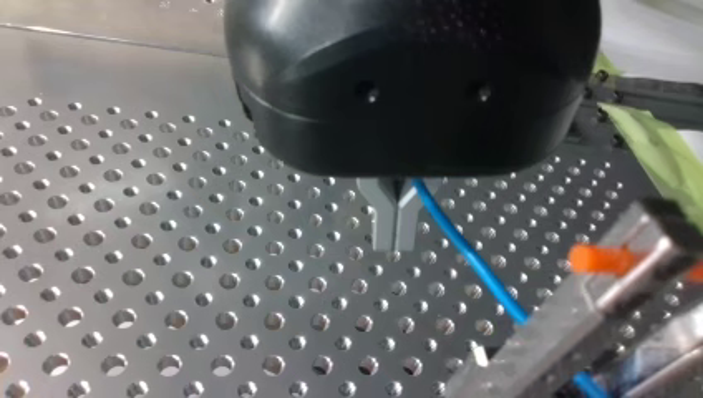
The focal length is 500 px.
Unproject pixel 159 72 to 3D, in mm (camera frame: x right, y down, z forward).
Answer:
(-123, -89, 314)

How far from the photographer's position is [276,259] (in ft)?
0.790

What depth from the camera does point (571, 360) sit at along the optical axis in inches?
2.68

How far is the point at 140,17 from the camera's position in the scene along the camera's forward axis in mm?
348

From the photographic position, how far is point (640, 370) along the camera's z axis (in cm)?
8.3

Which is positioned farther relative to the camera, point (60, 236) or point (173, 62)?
point (173, 62)

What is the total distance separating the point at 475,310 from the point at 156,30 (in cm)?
27.6

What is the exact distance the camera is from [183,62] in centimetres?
32.6

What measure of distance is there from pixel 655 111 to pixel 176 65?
383mm

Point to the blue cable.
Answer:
(471, 266)

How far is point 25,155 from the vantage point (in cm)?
24.9

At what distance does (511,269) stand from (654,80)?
308 millimetres

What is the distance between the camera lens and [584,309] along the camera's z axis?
0.062 metres

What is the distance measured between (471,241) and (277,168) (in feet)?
0.380

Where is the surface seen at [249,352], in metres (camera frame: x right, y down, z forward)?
(-0.044, 0.057, 0.208)

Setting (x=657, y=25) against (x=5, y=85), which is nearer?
(x=5, y=85)

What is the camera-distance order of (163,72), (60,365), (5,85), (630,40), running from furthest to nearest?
(630,40), (163,72), (5,85), (60,365)

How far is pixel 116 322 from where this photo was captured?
0.207 meters
